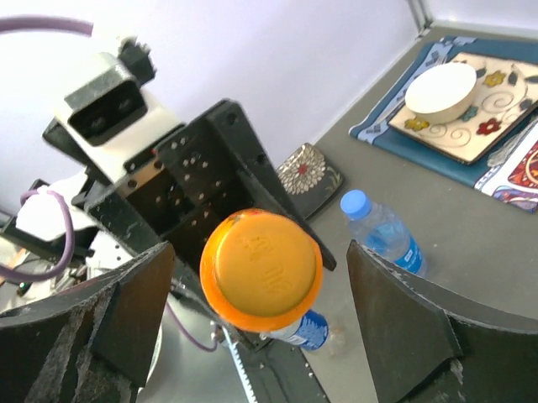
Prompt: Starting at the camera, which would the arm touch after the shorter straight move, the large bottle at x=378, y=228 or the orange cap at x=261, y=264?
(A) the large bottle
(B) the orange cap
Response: B

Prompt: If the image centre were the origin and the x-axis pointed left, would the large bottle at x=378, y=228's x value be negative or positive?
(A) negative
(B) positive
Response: A

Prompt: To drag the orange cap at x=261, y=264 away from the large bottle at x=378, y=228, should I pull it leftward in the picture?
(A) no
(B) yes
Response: B

